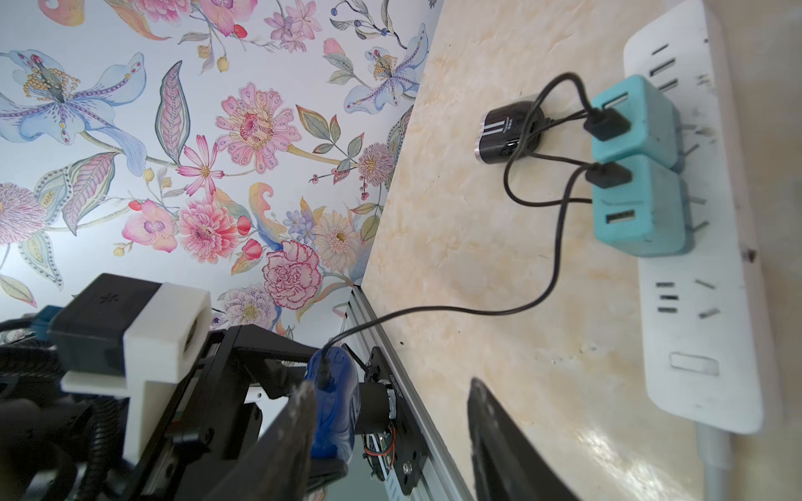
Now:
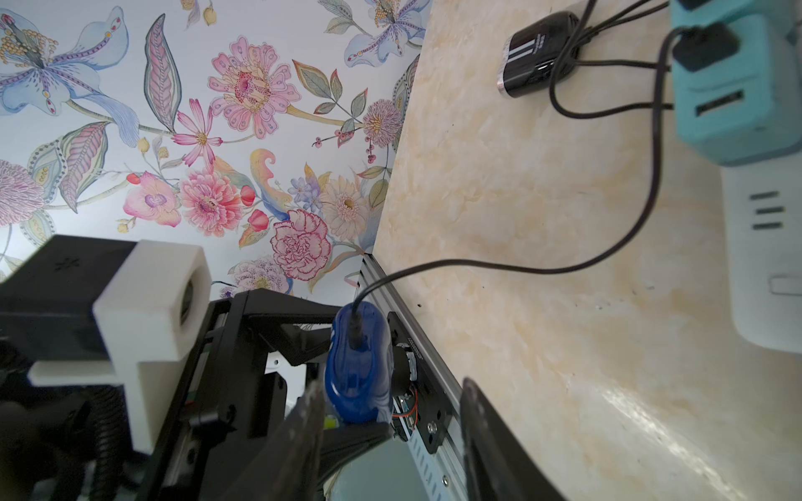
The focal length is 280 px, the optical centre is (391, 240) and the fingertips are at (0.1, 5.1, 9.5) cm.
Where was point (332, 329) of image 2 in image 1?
[307, 369]
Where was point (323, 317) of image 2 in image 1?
[302, 357]
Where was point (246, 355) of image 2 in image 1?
[230, 384]
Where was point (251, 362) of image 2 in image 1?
[233, 390]
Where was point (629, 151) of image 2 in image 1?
[579, 225]
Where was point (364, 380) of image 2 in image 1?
[324, 419]
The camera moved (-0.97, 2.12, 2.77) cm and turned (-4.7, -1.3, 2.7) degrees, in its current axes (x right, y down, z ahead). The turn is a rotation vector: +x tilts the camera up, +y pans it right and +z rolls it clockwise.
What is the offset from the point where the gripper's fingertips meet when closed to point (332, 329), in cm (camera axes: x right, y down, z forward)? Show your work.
Match in image 1: (307, 369)
Lens distortion: small, but non-square pixels can throw off triangulation
Depth ~ 14.2 cm
Right of the camera ~ -3.0 cm
Down from the camera ~ 4.2 cm
From the fingertips = (right, down, depth) - fingertips = (-3.0, 4.2, 14.2) - (0.1, 5.1, 9.5) = (-3.1, -0.9, 4.7) cm
Would closing now pinch that exact spot? no
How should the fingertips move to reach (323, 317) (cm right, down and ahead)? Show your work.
Match in image 1: (302, 357)
Lens distortion: small, but non-square pixels can throw off triangulation
Depth ~ 17.4 cm
Right of the camera ~ -4.2 cm
Down from the camera ~ 4.5 cm
From the fingertips = (right, down, depth) - fingertips = (-4.2, 4.5, 17.4) - (0.1, 5.1, 9.5) = (-4.3, -0.6, 7.9) cm
Would closing now pinch that exact spot? no
